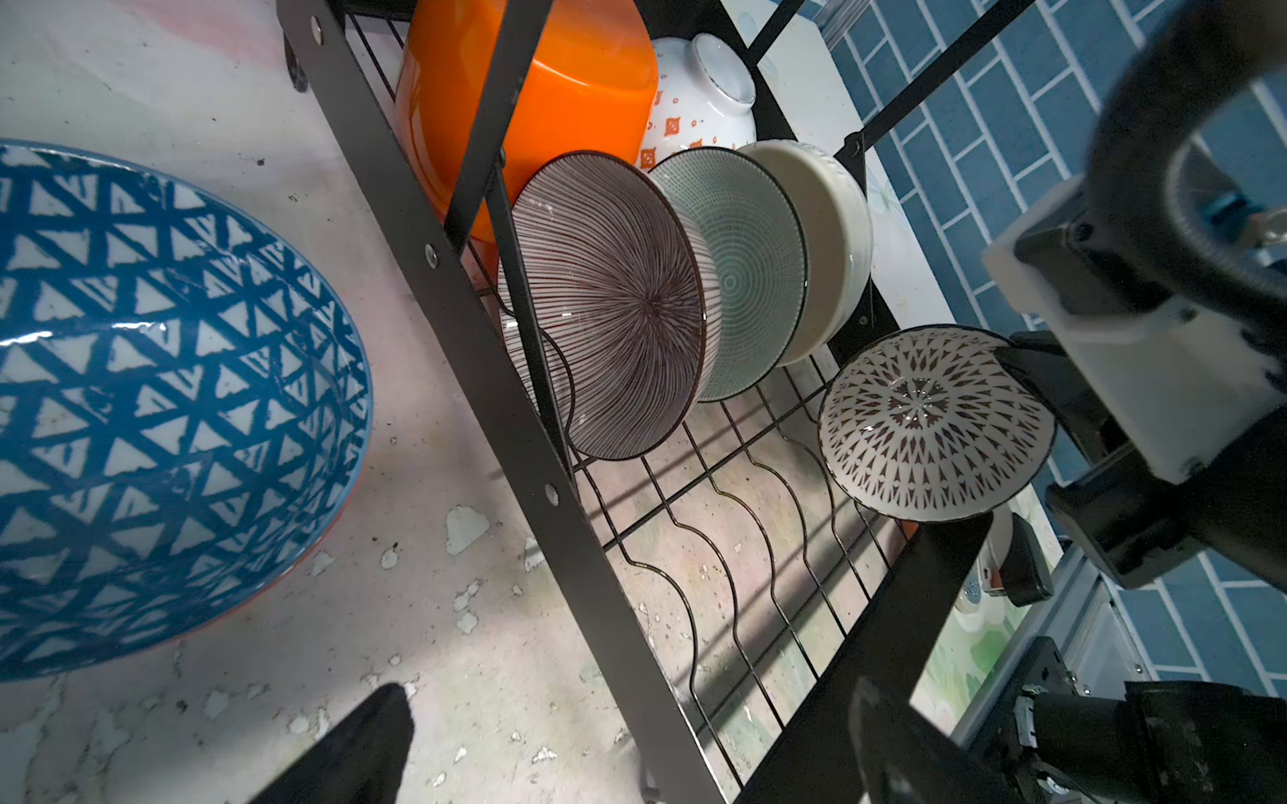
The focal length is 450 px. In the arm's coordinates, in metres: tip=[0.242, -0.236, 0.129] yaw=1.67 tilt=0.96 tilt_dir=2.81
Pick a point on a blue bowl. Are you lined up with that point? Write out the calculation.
Blue bowl: at (161, 389)
Going straight down, the gripper lands at: (475, 666)
Offset right in the image ≈ -0.114 m
Offset up in the image ≈ 0.083 m
Image right, in the arm's axes = (cos(yaw), sin(yaw)) = (cos(1.67), sin(1.67)) = (-0.099, 0.995)
Image up, in the arm's axes = (-sin(yaw), cos(yaw)) = (-0.995, -0.099)
Move = offset right * image right + offset up * image up = -0.114 * (-0.099, 0.995) + 0.083 * (-0.995, -0.099) = (-0.071, -0.122) m
Target = tip + move = (0.242, -0.236) + (-0.071, -0.122) = (0.171, -0.358) m
Length of the move = sqrt((-0.071)^2 + (-0.122)^2) = 0.141 m
Lined up (within 0.02 m)? 0.141 >= 0.02, so no
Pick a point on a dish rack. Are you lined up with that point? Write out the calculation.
Dish rack: at (491, 376)
Going straight down, the gripper lands at: (475, 666)
Offset right in the image ≈ -0.020 m (measured parallel to the ground, though from here the point appears right of the landing spot)
Offset up in the image ≈ 0.095 m
Image right, in the arm's axes = (cos(yaw), sin(yaw)) = (cos(1.67), sin(1.67)) = (-0.099, 0.995)
Image up, in the arm's axes = (-sin(yaw), cos(yaw)) = (-0.995, -0.099)
Move = offset right * image right + offset up * image up = -0.020 * (-0.099, 0.995) + 0.095 * (-0.995, -0.099) = (-0.093, -0.029) m
Target = tip + move = (0.242, -0.236) + (-0.093, -0.029) = (0.149, -0.265) m
Length of the move = sqrt((-0.093)^2 + (-0.029)^2) = 0.097 m
Lined up (within 0.02 m)? 0.097 >= 0.02, so no
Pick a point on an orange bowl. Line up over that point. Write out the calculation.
Orange bowl: at (543, 91)
Going straight down, the gripper lands at: (475, 666)
Offset right in the image ≈ -0.020 m (measured parallel to the ground, though from here the point appears right of the landing spot)
Offset up in the image ≈ 0.190 m
Image right, in the arm's axes = (cos(yaw), sin(yaw)) = (cos(1.67), sin(1.67)) = (-0.099, 0.995)
Image up, in the arm's axes = (-sin(yaw), cos(yaw)) = (-0.995, -0.099)
Move = offset right * image right + offset up * image up = -0.020 * (-0.099, 0.995) + 0.190 * (-0.995, -0.099) = (-0.187, -0.039) m
Target = tip + move = (0.242, -0.236) + (-0.187, -0.039) = (0.055, -0.275) m
Length of the move = sqrt((-0.187)^2 + (-0.039)^2) = 0.191 m
Lined up to begin with (within 0.02 m)? 0.191 >= 0.02, so no
